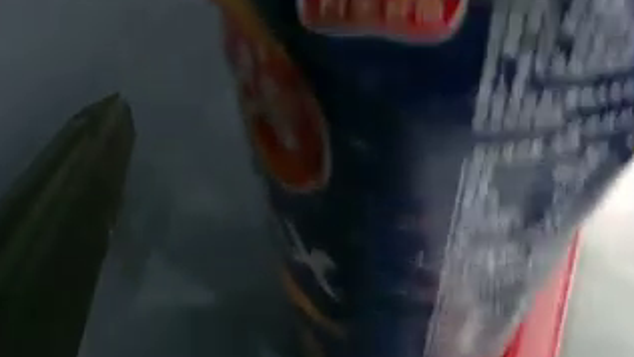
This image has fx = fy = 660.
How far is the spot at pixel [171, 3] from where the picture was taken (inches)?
12.6
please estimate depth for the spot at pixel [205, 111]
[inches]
11.1
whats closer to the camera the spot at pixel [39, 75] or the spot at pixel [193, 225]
spot at pixel [193, 225]
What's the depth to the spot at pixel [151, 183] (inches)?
10.5
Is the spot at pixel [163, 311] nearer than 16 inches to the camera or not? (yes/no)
Yes.
